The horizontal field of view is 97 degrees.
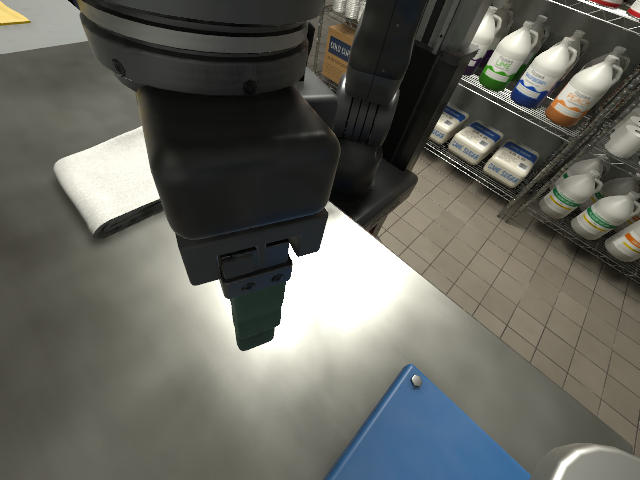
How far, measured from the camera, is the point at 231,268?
0.09 meters

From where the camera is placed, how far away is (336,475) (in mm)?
235

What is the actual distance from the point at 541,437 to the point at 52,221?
0.60 metres

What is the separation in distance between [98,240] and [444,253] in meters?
1.56

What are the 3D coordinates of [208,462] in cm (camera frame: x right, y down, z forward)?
(-9.5, 19.0, 24.3)

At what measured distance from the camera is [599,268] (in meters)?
1.69

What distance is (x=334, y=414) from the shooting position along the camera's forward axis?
27.7 centimetres

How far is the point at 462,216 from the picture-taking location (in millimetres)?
1767

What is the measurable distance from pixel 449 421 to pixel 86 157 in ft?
1.77

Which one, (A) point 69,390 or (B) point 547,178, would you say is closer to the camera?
(A) point 69,390

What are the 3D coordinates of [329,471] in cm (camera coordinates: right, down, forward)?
(0.8, 19.9, 24.5)

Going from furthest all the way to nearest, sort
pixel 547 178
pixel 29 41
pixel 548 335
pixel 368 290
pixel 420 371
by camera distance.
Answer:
pixel 547 178, pixel 548 335, pixel 29 41, pixel 368 290, pixel 420 371

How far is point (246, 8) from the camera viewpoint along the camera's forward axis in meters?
0.06

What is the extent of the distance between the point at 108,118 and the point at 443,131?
1831mm

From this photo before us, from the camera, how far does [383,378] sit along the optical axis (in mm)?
304

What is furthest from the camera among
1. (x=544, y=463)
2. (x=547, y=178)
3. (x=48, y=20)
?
(x=547, y=178)

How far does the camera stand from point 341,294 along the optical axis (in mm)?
353

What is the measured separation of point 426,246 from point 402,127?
3.283 feet

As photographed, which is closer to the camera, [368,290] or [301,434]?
[301,434]

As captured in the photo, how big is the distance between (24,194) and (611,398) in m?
2.01

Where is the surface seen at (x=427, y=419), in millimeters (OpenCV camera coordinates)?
(102, 170, 269)

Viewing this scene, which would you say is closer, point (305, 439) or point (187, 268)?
point (187, 268)

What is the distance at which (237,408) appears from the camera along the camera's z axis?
0.27m
